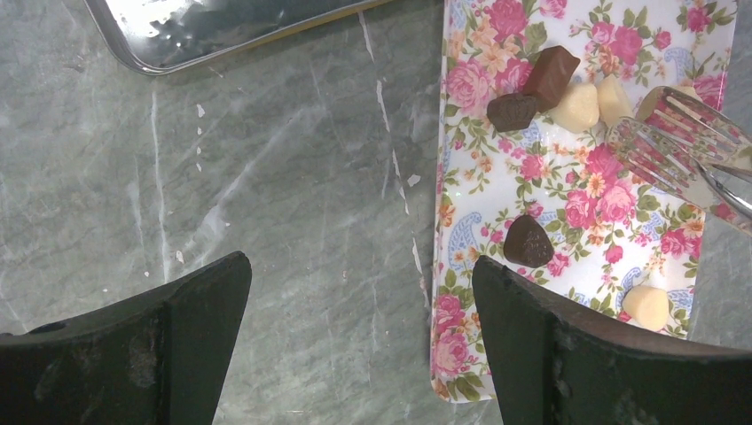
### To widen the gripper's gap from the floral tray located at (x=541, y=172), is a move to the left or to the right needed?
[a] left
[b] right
[a]

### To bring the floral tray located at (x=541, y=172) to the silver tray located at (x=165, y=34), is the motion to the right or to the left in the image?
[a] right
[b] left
[b]

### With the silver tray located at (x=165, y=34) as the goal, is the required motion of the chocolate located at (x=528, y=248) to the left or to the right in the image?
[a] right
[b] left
[b]

